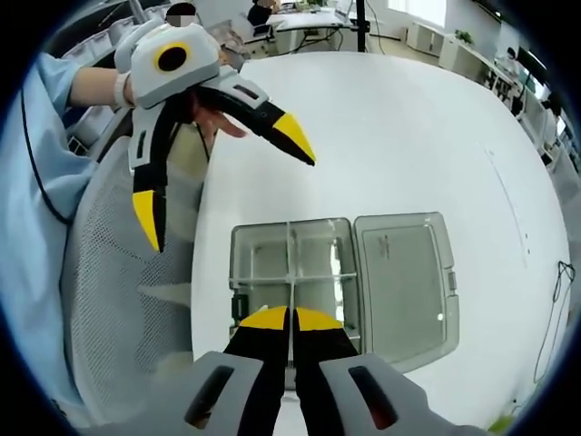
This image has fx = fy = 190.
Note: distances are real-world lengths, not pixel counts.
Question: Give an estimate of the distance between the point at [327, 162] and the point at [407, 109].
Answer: 237 mm

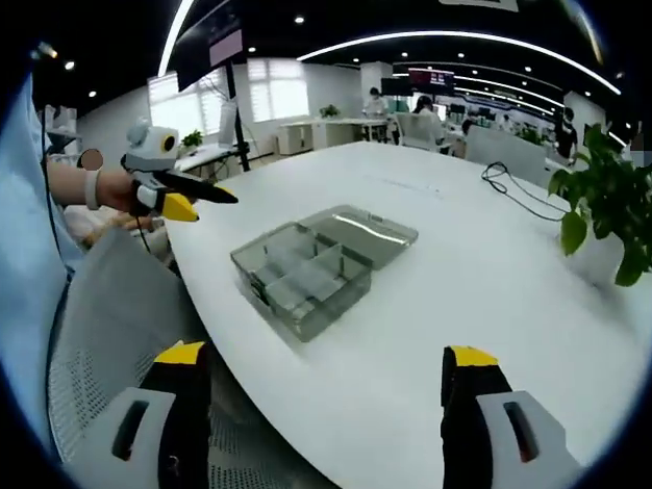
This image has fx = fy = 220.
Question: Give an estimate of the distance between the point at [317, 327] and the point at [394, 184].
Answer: 491 mm

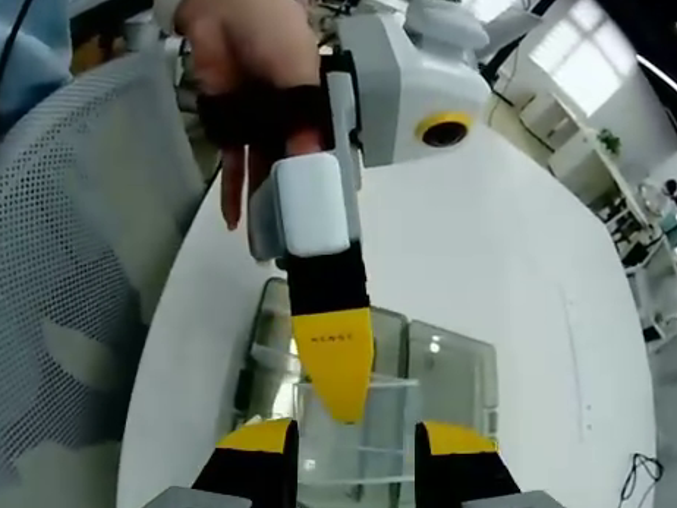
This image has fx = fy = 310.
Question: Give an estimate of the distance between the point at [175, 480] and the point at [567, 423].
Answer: 482 mm

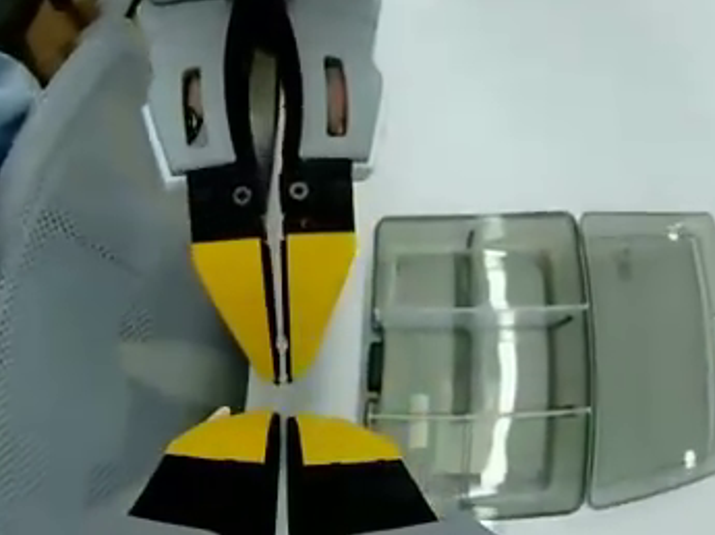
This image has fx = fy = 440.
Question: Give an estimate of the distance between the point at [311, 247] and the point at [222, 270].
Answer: 27 mm

